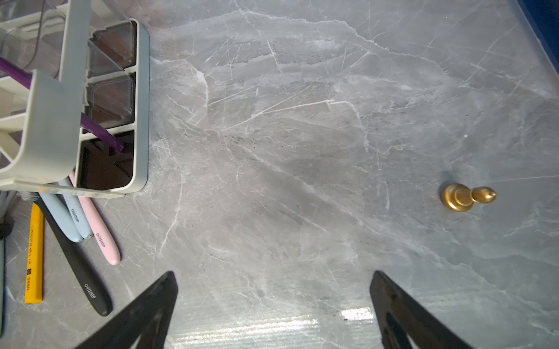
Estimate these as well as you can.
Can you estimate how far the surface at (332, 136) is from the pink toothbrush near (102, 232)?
11.3 inches.

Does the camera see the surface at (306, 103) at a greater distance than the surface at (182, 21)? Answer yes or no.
No.

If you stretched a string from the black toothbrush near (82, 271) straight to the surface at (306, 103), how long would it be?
12.4 inches.

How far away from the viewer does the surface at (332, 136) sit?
8.8 inches.

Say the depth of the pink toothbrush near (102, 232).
9.0 inches.

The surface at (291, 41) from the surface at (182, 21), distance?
6.6 inches.

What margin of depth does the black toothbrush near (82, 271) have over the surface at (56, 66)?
2.2 inches.

